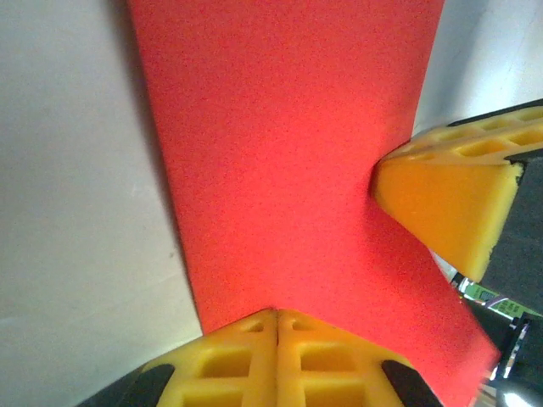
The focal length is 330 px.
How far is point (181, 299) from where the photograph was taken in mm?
64

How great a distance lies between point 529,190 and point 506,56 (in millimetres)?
156

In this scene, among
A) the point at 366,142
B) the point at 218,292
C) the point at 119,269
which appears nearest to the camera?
the point at 119,269

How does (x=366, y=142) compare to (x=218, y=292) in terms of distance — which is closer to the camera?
(x=218, y=292)

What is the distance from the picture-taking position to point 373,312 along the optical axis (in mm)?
149

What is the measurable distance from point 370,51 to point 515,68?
0.657ft

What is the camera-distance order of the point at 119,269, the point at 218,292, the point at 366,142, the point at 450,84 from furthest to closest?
the point at 450,84, the point at 366,142, the point at 218,292, the point at 119,269

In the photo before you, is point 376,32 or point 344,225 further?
point 344,225

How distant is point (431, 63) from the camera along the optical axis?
11.2cm

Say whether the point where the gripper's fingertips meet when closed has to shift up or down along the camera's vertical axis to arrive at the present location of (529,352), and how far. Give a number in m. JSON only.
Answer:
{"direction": "down", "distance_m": 0.110}

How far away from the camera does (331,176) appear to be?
0.090m

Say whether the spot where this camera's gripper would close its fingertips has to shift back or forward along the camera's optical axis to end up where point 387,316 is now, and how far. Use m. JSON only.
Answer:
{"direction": "forward", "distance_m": 0.068}

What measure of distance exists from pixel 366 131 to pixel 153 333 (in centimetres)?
7.5

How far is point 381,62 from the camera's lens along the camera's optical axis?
0.088 metres

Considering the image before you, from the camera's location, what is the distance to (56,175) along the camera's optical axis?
0.040 metres

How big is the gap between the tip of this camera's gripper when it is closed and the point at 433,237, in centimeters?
5.2

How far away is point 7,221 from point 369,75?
3.20 inches

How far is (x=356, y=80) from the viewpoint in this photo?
83 millimetres

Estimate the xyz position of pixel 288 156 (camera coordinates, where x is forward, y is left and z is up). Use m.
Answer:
(0.074, -0.004, 0.010)

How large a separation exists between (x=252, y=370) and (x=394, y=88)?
0.085 m

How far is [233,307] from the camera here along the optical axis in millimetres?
77

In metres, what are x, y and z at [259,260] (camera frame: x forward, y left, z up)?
(0.078, 0.003, -0.013)

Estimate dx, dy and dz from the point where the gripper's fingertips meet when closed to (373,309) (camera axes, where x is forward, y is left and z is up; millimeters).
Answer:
(54, -44, -12)

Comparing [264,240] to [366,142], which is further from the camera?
[366,142]

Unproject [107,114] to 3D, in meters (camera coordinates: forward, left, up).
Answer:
(0.042, 0.021, 0.011)

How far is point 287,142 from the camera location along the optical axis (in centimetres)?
7.2

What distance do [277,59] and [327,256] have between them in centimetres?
6.2
